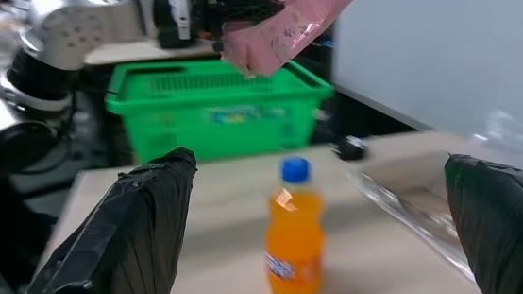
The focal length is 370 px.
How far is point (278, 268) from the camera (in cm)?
35.5
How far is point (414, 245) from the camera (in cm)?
46.0
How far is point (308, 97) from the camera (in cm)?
70.1
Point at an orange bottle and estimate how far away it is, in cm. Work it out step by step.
Pixel: (295, 233)
Endpoints: (267, 229), (323, 233)
Apparent size = sqrt((323 - 267)^2 + (233 - 229)^2) = 56 px
Actual size: about 5.4 cm
Depth = focal length * actual size / apparent size = 370 * 5.4 / 56 = 35.7 cm
